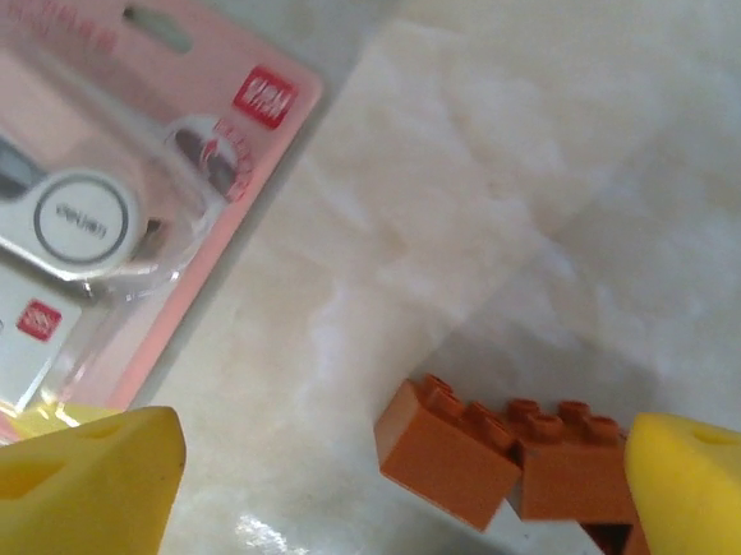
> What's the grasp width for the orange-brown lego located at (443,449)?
~4.0 centimeters
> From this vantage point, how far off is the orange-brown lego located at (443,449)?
~12.6 centimeters
